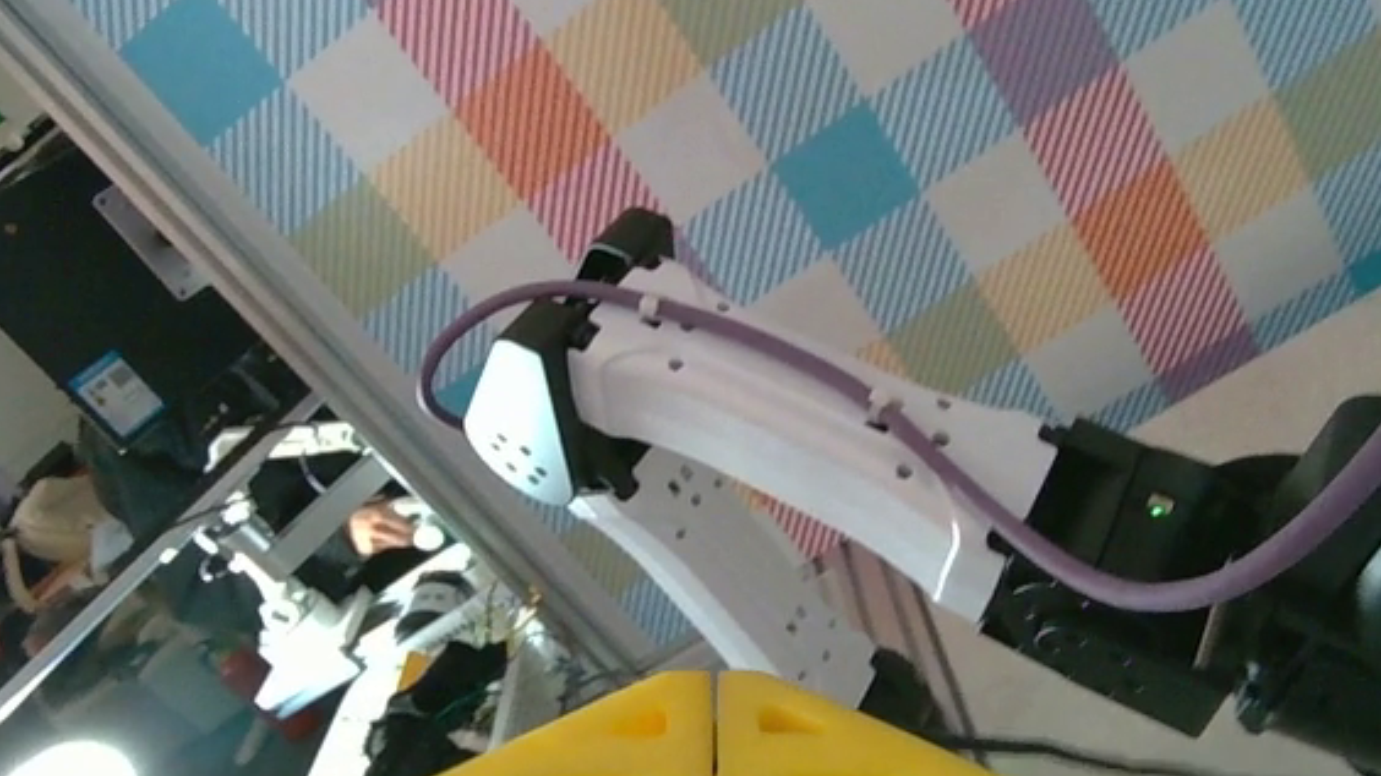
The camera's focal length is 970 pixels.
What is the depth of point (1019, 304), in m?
0.799
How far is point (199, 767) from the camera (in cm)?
340.0
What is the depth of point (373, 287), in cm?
78.0
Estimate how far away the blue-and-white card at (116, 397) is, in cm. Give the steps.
True size ≈ 7.1 cm
Endpoints: (87, 367), (147, 428)
Apparent size = sqrt((147 - 87)^2 + (428 - 367)^2) = 86 px
Depth = focal length * true size / apparent size = 970 * 7.1 / 86 = 80.1 cm
